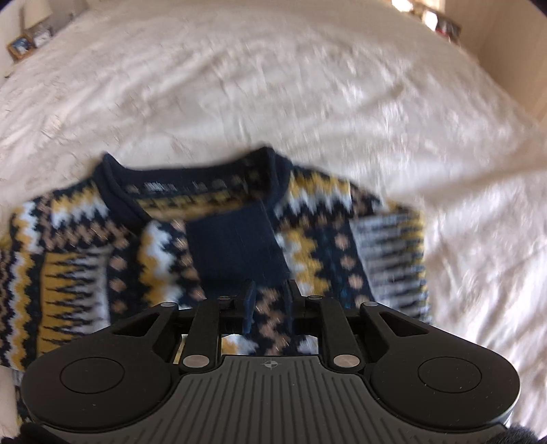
* **the spot at pixel (420, 194) behind the spot at pixel (385, 393) (depth) (centimetres):** 17.8
* **the spot at pixel (207, 25) behind the spot at pixel (161, 186) (depth) (centimetres):** 20.6
* **the spot at pixel (97, 109) behind the spot at pixel (140, 241) (depth) (centimetres):** 8.2
* **direct distance the spot at pixel (140, 241)–the spot at pixel (420, 194) (centimetres):** 25.8
* **depth at the spot at pixel (378, 141) (centimetres):** 25.4
* **straight-line distance the spot at pixel (385, 393) to the spot at pixel (207, 25) (centimetres):** 62.7
